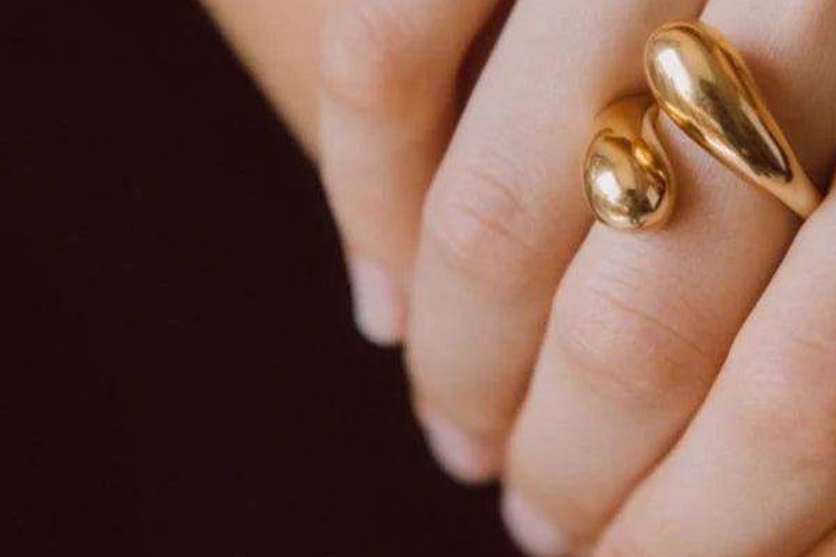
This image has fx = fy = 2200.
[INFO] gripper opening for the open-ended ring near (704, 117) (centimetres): 2.1
